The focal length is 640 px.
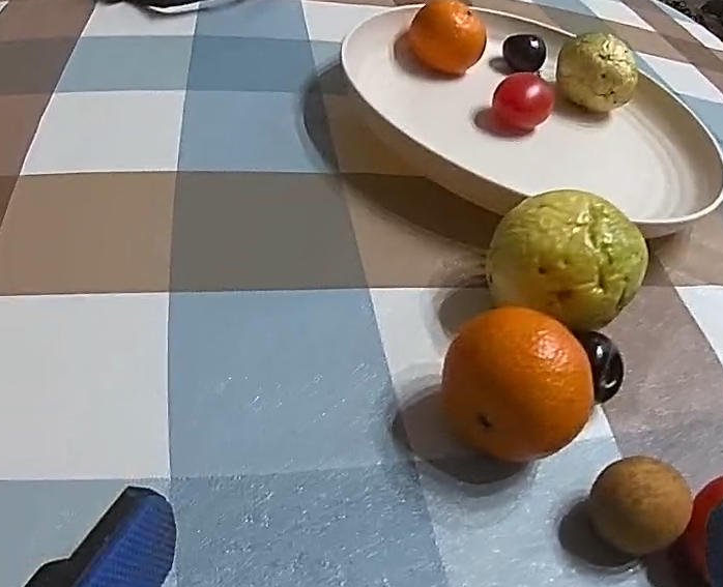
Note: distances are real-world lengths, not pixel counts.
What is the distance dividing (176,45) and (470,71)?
0.189 metres

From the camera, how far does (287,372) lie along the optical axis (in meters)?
0.216

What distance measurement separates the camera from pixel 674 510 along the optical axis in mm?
168

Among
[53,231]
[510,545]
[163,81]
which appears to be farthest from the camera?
[163,81]

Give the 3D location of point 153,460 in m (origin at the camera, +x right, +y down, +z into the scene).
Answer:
(-0.064, 0.050, 0.184)

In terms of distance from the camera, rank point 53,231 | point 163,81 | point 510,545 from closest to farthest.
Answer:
point 510,545 < point 53,231 < point 163,81

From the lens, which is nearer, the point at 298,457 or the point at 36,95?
the point at 298,457

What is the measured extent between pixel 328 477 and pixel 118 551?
102mm

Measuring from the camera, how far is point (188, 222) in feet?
0.851

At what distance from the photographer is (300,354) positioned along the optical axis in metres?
0.222

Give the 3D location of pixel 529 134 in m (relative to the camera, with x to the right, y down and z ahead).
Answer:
(0.096, -0.093, 0.352)

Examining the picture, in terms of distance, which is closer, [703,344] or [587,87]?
[703,344]

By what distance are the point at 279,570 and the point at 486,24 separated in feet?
1.245

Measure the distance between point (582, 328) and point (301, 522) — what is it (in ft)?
0.392

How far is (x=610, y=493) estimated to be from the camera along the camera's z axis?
0.177 m

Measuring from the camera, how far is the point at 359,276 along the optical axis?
25.4cm

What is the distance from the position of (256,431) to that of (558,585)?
0.348 ft

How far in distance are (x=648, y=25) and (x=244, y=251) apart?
22.69 inches

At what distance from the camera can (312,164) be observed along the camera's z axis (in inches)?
11.88

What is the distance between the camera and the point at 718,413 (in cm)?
23.3

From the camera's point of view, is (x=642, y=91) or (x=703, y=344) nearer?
(x=703, y=344)

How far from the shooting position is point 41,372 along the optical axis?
0.646 ft

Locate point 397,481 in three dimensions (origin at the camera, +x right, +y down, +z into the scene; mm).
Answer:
(10, 59, 193)
